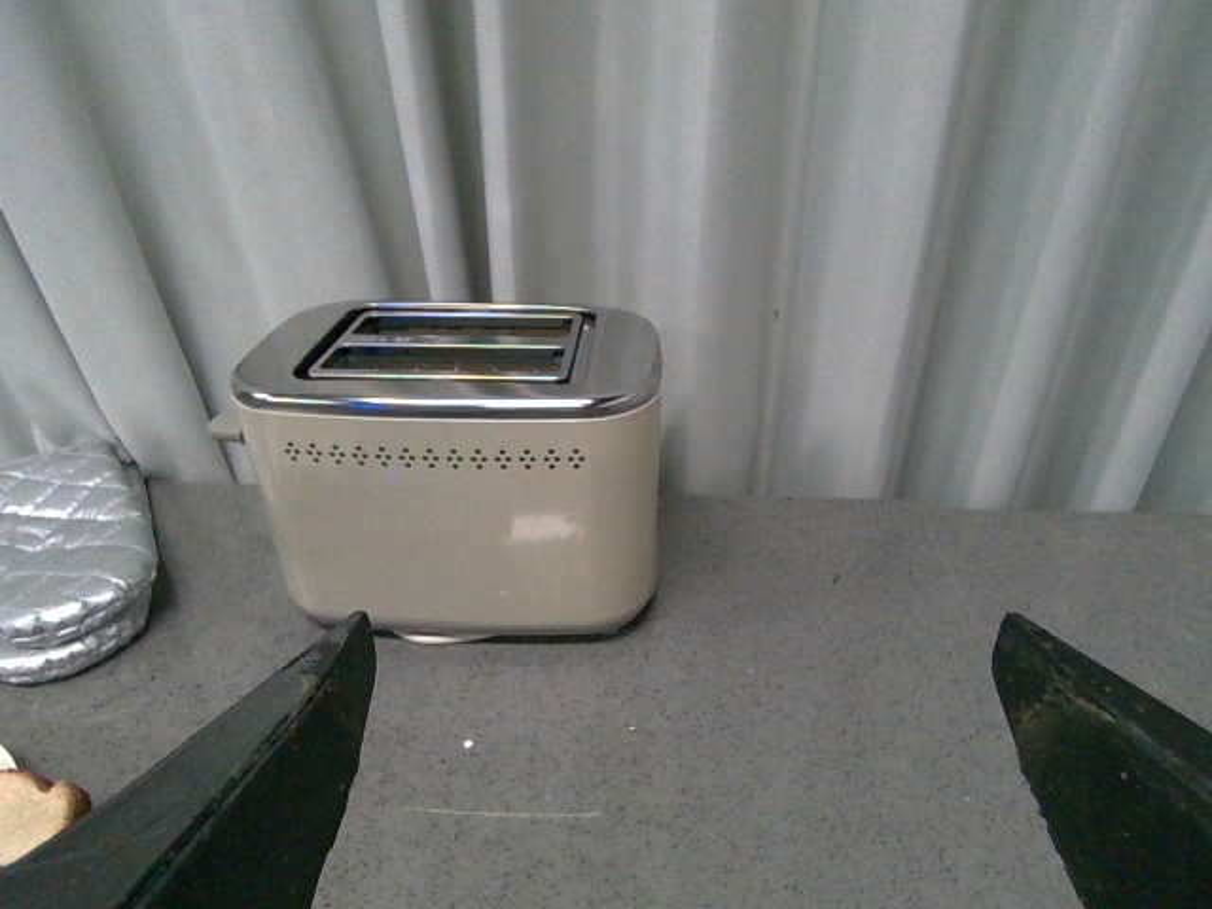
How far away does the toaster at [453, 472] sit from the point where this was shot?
42.1 cm
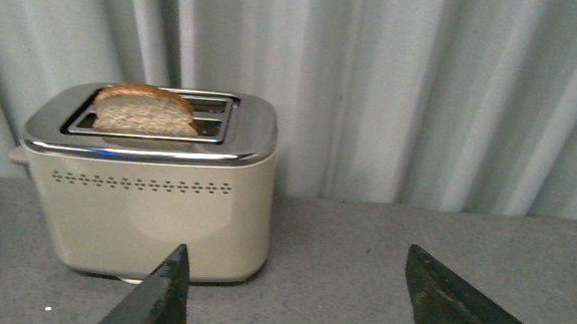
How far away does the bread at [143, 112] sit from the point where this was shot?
37.7 cm
